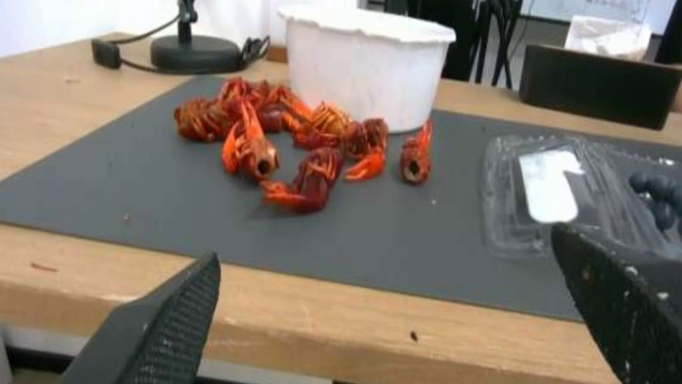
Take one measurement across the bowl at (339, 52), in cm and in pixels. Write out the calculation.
Actual size ≈ 18.6 cm
Opposite edges: (286, 35), (437, 85)
Size in the image = √((437 - 286)² + (85 - 35)²) = 159 px
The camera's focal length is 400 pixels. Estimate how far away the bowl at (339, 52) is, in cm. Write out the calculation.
Depth = focal length × actual size / size in the image = 400 × 18.6 / 159 = 46.8 cm
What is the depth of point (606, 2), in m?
2.465
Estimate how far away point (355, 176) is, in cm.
36.8
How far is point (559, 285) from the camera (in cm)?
27.0
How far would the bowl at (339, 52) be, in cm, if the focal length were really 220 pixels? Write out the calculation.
Depth = focal length × actual size / size in the image = 220 × 18.6 / 159 = 25.7 cm
